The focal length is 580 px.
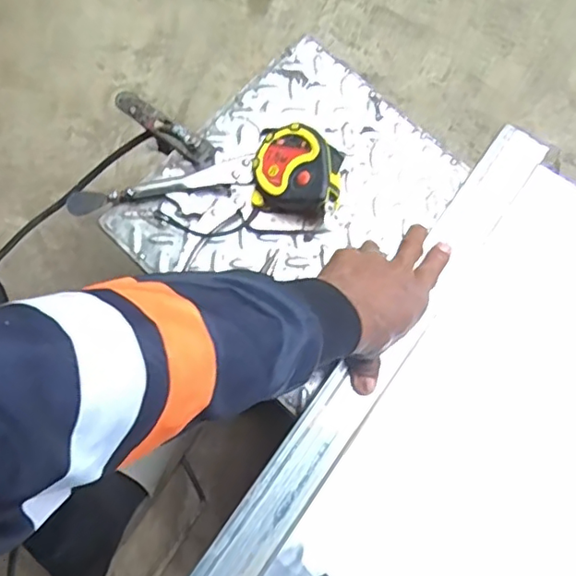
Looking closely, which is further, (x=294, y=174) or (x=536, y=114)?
(x=536, y=114)

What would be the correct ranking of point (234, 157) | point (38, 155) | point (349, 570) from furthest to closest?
1. point (38, 155)
2. point (234, 157)
3. point (349, 570)

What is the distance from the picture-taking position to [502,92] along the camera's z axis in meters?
0.95

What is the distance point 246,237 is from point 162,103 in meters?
0.49

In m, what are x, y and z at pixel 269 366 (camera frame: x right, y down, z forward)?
(-0.010, 0.042, 0.307)

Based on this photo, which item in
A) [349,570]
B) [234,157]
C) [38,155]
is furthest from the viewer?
[38,155]

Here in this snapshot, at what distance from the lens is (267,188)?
0.53m

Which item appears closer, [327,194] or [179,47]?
[327,194]

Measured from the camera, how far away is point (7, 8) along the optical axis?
3.152 feet

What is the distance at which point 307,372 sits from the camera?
1.109ft

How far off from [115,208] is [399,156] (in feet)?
0.95

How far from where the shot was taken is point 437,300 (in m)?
0.52

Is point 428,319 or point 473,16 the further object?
point 473,16

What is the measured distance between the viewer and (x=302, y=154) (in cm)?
52.7

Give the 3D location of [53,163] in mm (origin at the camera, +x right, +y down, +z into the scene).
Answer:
(-374, -198, 917)

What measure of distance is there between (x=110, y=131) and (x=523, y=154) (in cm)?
63.5

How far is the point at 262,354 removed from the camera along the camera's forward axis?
302 mm

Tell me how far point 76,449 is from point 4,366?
0.164 ft

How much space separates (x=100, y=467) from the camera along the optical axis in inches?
9.70

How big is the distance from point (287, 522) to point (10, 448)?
1.107 ft

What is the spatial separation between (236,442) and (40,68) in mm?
667

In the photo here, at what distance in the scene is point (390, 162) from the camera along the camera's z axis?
23.07 inches

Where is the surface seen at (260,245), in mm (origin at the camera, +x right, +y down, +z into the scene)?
(-27, -42, 569)
